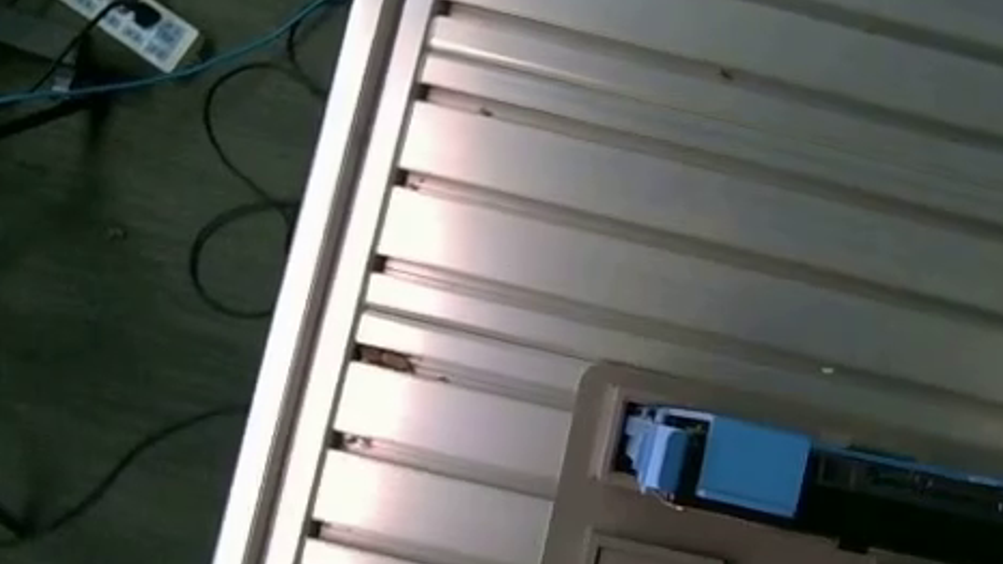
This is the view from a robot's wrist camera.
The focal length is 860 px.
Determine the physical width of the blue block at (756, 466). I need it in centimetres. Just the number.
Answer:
2.5
